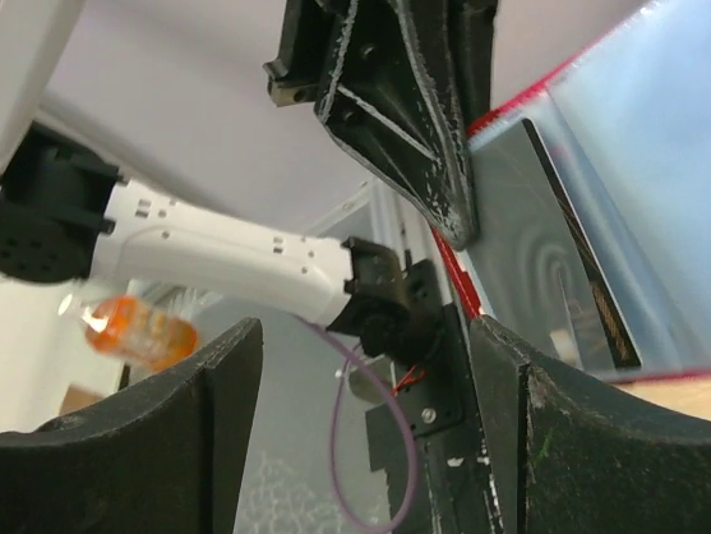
The camera is separated from the spot at (60, 15) by 23.8 cm.
Between the spot at (88, 428) and the spot at (46, 332), the more distant from the lens is the spot at (46, 332).
From the viewpoint of this photo, the spot at (202, 277) is 39.4 cm away.
In this image, the depth of the spot at (539, 185) is roughly 15.6 cm.
Looking through the camera, the spot at (184, 152) is about 68.4 cm away.
Looking through the camera, the spot at (558, 208) is about 15.3 cm away.
